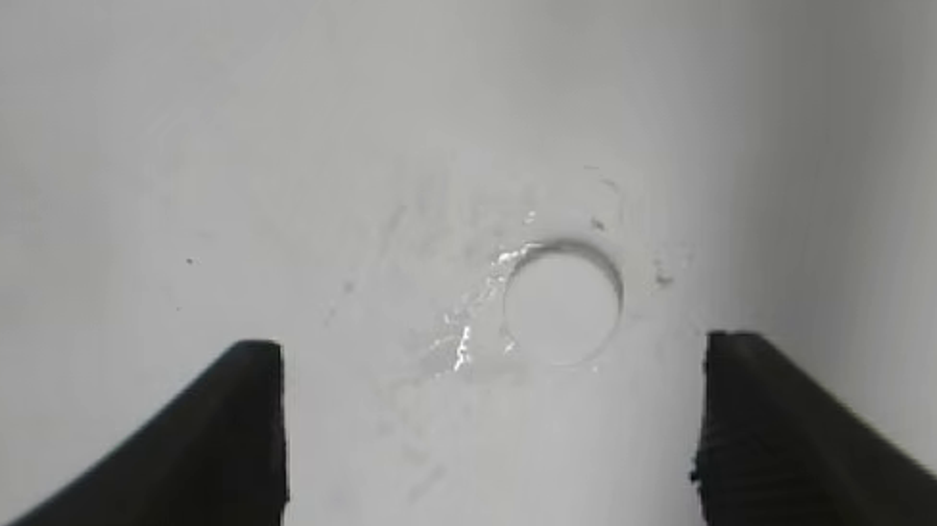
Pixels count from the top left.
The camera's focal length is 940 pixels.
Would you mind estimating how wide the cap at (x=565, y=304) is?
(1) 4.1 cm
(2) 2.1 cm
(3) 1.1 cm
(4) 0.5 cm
1
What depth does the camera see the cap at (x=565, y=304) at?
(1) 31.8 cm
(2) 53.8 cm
1
